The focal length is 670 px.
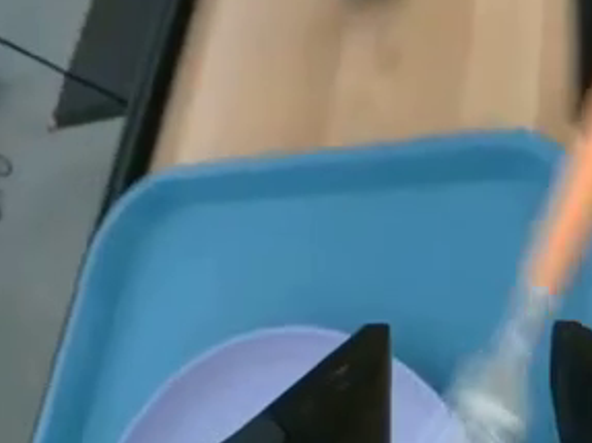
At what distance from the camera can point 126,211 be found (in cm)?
49.7

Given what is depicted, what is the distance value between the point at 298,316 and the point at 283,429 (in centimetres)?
33.5

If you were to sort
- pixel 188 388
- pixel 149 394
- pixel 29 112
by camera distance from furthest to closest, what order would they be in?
pixel 29 112
pixel 149 394
pixel 188 388

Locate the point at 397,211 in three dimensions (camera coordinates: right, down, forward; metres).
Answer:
(0.059, -0.006, 0.386)

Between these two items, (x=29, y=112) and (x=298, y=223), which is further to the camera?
(x=29, y=112)

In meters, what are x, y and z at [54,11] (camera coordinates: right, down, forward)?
(-0.843, -0.752, 2.594)

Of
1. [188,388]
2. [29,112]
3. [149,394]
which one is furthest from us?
[29,112]

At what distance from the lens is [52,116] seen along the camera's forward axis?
8.237 feet

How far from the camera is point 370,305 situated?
37.3 cm

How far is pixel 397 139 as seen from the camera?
1.334 ft

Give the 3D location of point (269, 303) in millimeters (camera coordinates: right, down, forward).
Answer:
(-15, 51, 419)

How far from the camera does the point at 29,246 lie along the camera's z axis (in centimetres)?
233.4

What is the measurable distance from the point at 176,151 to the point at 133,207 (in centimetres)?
5.9

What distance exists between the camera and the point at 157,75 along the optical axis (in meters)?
0.56

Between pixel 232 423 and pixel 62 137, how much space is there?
2202 millimetres

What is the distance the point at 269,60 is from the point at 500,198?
22.8cm

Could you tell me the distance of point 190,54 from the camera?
563mm

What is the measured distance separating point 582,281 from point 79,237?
205.9 cm

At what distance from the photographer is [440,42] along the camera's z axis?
0.41m

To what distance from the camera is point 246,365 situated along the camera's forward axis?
388mm

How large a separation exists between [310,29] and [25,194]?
2.16 meters

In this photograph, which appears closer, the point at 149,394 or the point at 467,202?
the point at 467,202

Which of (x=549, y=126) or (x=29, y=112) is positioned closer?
(x=549, y=126)
